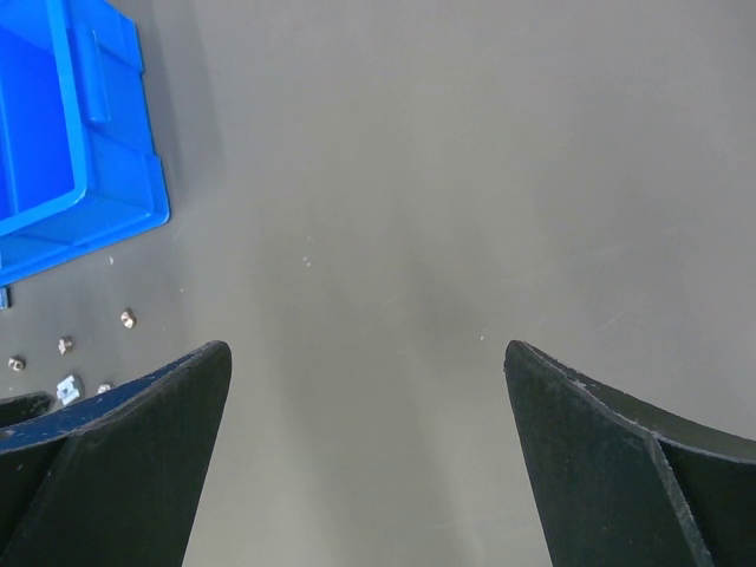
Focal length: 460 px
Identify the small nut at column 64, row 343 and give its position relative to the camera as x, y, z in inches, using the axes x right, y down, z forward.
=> (-10.5, 1.9, 15.3)
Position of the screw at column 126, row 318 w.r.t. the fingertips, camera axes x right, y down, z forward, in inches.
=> (-7.9, 0.2, 8.9)
